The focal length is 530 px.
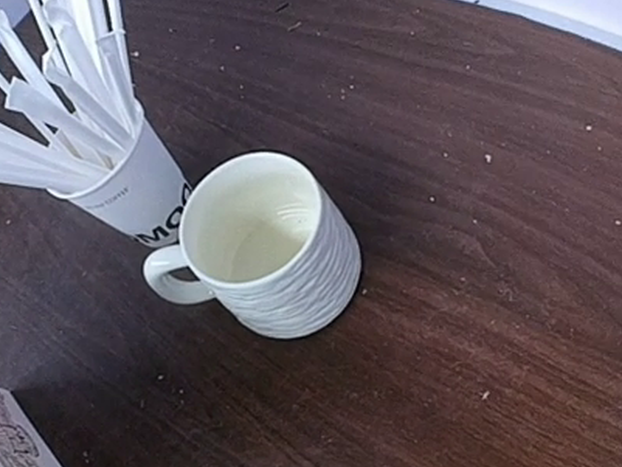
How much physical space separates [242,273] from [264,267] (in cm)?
1.8

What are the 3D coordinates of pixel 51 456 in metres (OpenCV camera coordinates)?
(-0.207, 0.174, 0.356)

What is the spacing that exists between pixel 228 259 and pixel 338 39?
0.250 meters

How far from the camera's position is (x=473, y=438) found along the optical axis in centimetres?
29.0

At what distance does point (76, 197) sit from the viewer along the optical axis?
0.328m

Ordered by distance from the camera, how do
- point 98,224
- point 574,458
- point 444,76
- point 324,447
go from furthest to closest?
point 98,224
point 444,76
point 324,447
point 574,458

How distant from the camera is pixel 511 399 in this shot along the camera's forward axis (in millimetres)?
294

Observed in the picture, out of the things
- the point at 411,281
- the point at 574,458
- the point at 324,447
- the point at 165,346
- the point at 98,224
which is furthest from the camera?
the point at 98,224

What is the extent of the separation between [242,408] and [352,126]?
23.5 cm

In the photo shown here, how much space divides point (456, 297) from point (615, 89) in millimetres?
225

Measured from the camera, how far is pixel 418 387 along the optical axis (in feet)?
1.032

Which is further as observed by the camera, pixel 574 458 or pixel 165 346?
pixel 165 346

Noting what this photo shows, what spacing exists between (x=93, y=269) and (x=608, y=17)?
0.517m

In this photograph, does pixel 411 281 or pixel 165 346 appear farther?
pixel 165 346

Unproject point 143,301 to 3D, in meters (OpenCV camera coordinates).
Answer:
(-0.134, 0.053, 0.403)

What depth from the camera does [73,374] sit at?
391 millimetres

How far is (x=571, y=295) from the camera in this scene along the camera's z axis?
311 mm

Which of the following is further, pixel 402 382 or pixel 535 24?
pixel 535 24

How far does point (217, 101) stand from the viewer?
18.94 inches

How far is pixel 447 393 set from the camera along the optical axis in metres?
0.307

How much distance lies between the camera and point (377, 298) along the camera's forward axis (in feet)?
1.146

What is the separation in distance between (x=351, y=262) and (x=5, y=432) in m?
0.292

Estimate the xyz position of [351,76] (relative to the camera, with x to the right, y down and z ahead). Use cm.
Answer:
(3.5, -13.7, 44.8)
